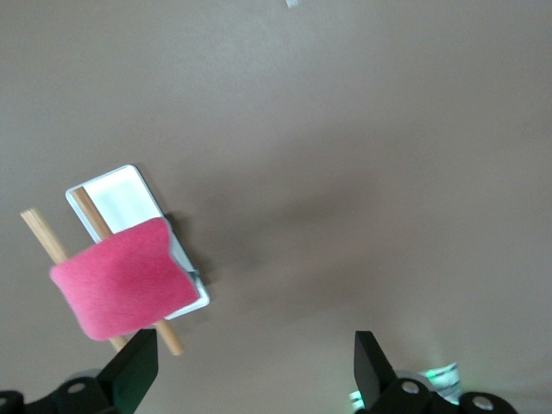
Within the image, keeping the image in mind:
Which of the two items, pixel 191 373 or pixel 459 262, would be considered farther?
pixel 191 373

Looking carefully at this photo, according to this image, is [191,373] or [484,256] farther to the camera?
[191,373]

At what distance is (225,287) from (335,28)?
393 mm

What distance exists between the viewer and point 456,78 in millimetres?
436

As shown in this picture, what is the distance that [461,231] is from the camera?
1.665 feet

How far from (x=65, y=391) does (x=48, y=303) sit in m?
0.516

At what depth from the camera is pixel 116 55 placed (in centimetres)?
40.9

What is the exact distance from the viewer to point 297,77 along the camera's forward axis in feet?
1.400

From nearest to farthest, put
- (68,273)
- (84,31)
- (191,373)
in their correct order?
(68,273)
(84,31)
(191,373)

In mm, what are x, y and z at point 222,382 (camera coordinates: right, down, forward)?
(-99, 301, 583)

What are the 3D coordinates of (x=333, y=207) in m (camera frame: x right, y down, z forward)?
(0.079, -0.005, 0.486)

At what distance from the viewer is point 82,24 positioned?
396mm

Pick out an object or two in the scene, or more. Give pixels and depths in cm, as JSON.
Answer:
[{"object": "cloth", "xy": [123, 278], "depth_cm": 38.0}]

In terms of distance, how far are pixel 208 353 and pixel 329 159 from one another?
0.376m

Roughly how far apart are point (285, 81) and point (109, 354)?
0.517m

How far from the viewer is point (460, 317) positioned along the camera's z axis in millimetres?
560

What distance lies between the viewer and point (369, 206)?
488mm

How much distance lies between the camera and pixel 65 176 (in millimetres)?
453
